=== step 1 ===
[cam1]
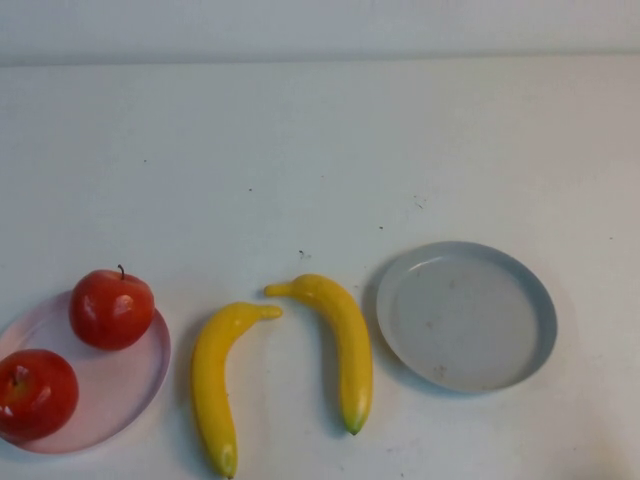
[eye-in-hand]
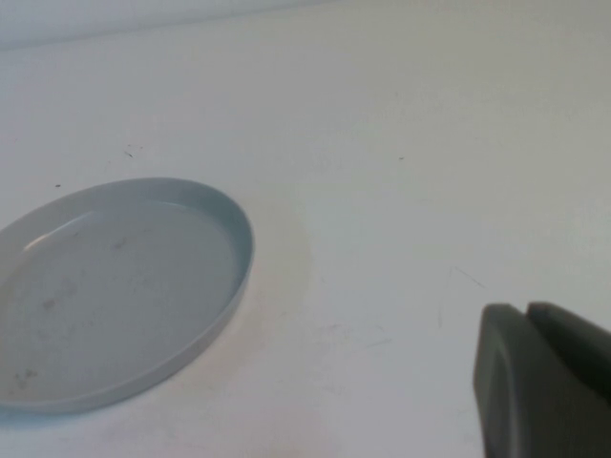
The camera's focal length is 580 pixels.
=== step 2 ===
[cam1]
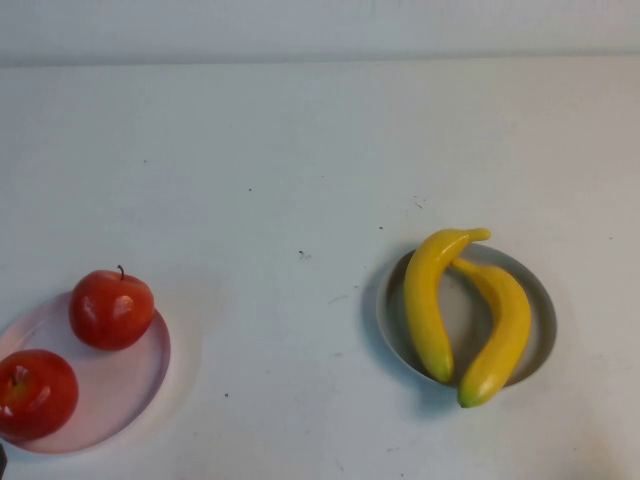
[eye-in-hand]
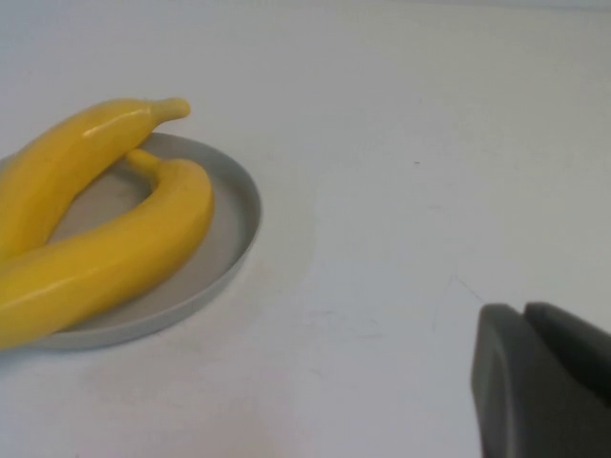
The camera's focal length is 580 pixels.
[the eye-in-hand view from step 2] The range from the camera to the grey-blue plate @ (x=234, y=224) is 36.6 centimetres.
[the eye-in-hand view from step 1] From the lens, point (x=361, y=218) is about 38.9 centimetres away.
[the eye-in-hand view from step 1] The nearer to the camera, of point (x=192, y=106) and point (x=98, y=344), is point (x=98, y=344).
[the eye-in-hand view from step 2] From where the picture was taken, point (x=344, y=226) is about 37.4 centimetres away.
